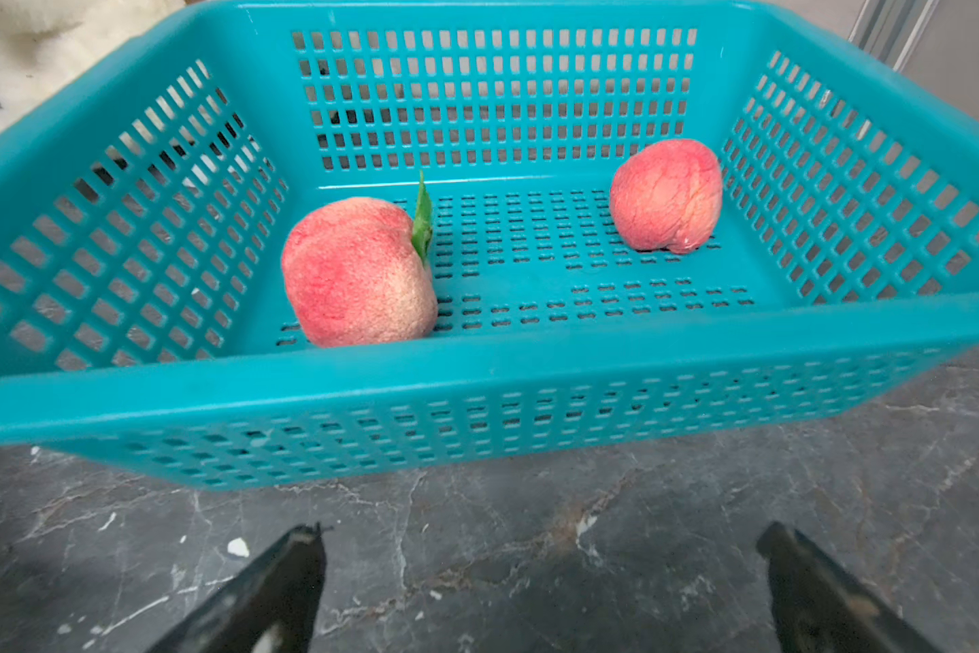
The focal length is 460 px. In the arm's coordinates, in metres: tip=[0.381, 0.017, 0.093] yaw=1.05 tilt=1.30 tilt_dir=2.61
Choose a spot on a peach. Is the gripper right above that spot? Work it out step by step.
Peach: pixel (664, 198)
Spot straight below the gripper: (543, 649)
Error right in the image ≈ 0.059 m
Error up in the image ≈ 0.171 m
Image right, in the arm's axes = (cos(yaw), sin(yaw)) = (cos(1.05), sin(1.05)) = (0.498, 0.867)
Image up, in the arm's axes = (-sin(yaw), cos(yaw)) = (-0.867, 0.498)
Move = error right · image right + error up · image up = 0.059 · (0.498, 0.867) + 0.171 · (-0.867, 0.498) = (-0.119, 0.136) m
Target = tip + move = (0.381, 0.017) + (-0.119, 0.136) = (0.262, 0.153) m
Distance to move = √((-0.119)² + 0.136²) = 0.181 m
Lined up (within 0.02 m)? 0.181 ≥ 0.02, so no
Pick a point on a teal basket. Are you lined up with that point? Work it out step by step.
Teal basket: pixel (899, 244)
Spot straight below the gripper: (543, 649)
Error right in the image ≈ 0.150 m
Error up in the image ≈ 0.122 m
Image right, in the arm's axes = (cos(yaw), sin(yaw)) = (cos(1.05), sin(1.05)) = (0.498, 0.867)
Image up, in the arm's axes = (-sin(yaw), cos(yaw)) = (-0.867, 0.498)
Move = error right · image right + error up · image up = 0.150 · (0.498, 0.867) + 0.122 · (-0.867, 0.498) = (-0.031, 0.191) m
Target = tip + move = (0.381, 0.017) + (-0.031, 0.191) = (0.350, 0.208) m
Distance to move = √((-0.031)² + 0.191²) = 0.193 m
Lined up (within 0.02 m)? 0.193 ≥ 0.02, so no
